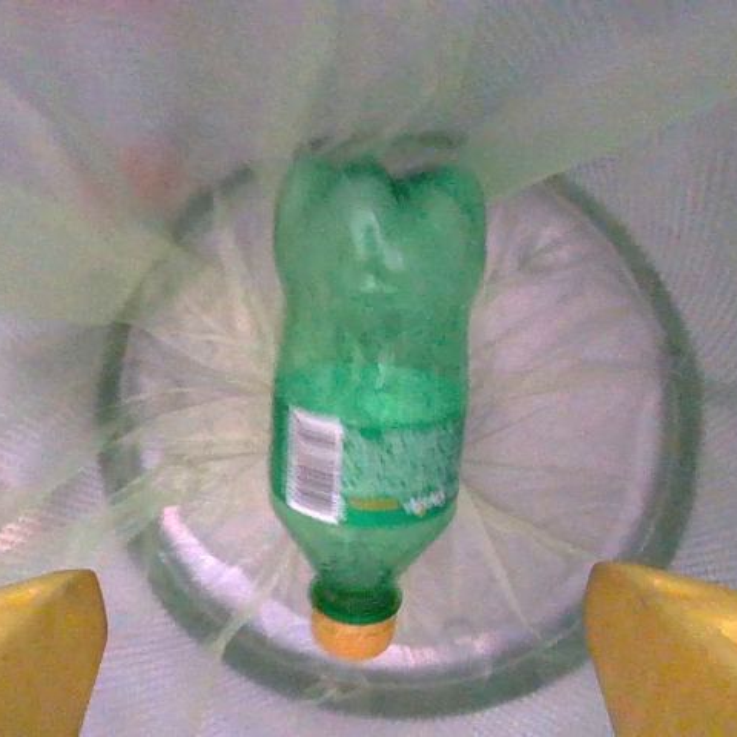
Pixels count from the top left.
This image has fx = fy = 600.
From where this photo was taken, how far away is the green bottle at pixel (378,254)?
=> In camera coordinates, the green bottle at pixel (378,254) has a depth of 174 millimetres.
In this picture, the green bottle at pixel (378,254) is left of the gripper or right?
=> In this image, the green bottle at pixel (378,254) sits on the gripper's right.
